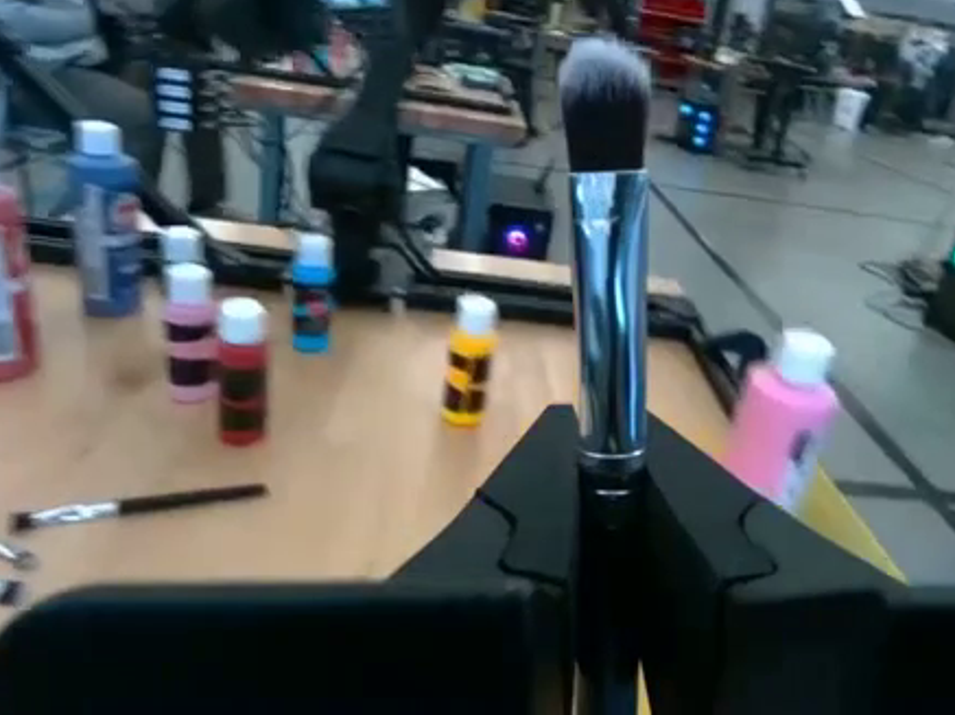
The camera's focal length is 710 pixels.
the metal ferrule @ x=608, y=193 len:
4 cm
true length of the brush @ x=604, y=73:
5 cm
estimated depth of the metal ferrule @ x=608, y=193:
8 cm
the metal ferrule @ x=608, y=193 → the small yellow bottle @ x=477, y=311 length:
44 cm
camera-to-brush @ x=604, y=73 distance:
8 cm
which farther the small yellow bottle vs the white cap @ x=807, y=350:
the small yellow bottle
